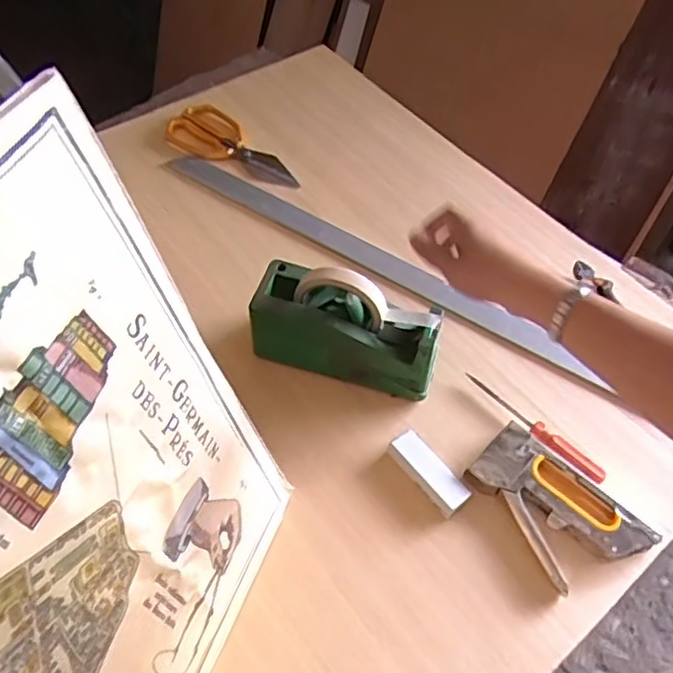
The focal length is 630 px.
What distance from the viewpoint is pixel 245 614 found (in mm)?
568

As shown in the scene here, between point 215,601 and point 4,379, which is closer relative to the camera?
point 4,379

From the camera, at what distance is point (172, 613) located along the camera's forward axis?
0.479 m

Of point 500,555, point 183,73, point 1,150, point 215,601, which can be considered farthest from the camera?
point 183,73

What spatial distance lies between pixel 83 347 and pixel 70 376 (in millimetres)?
17

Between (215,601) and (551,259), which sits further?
(551,259)

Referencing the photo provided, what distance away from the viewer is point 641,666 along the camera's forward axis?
1253 millimetres

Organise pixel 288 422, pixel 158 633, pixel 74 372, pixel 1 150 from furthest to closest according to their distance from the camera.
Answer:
pixel 288 422 > pixel 158 633 > pixel 74 372 > pixel 1 150

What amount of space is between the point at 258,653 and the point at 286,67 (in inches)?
35.98

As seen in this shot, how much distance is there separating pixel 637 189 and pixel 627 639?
99.4cm

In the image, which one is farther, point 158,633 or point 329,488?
point 329,488

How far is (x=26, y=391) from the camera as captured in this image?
1.067ft

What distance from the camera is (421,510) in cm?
62.9

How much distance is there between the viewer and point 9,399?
317 mm

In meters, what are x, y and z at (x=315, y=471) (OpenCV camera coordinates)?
(-0.021, 0.138, 0.647)

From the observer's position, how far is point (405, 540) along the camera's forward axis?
0.613 meters

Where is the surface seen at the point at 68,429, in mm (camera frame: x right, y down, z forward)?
(-149, 52, 355)

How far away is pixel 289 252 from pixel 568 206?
0.987m

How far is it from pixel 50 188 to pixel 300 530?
40.9 centimetres

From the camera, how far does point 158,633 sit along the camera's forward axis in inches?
18.53

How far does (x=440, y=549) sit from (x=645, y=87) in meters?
1.222

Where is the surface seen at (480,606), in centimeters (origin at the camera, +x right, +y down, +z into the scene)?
(13.2, 24.8, 58.0)

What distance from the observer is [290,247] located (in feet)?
2.717
